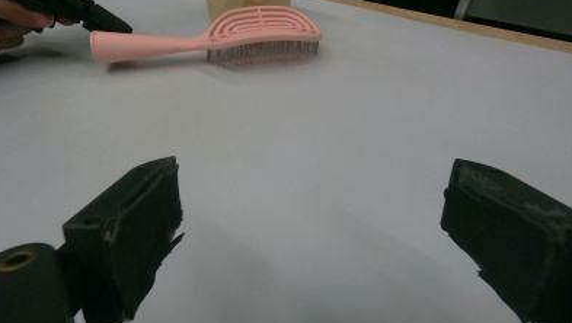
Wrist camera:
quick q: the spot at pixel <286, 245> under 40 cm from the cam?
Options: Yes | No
Yes
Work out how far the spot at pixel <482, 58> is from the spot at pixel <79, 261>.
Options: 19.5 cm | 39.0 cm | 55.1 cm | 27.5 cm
39.0 cm
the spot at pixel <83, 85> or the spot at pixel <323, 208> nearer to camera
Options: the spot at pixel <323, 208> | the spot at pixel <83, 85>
the spot at pixel <323, 208>
